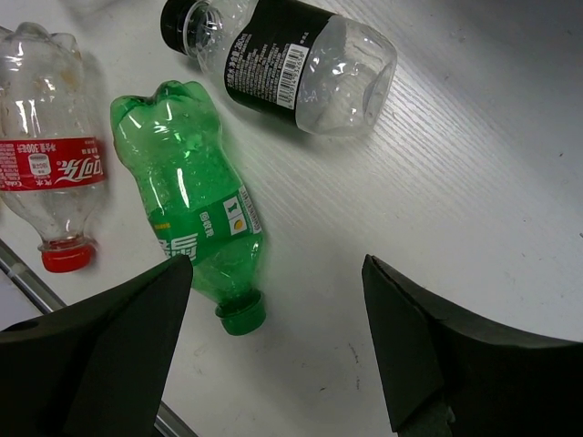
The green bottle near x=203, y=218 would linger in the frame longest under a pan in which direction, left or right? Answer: left
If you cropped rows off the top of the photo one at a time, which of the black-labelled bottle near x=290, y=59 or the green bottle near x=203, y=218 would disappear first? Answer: the black-labelled bottle
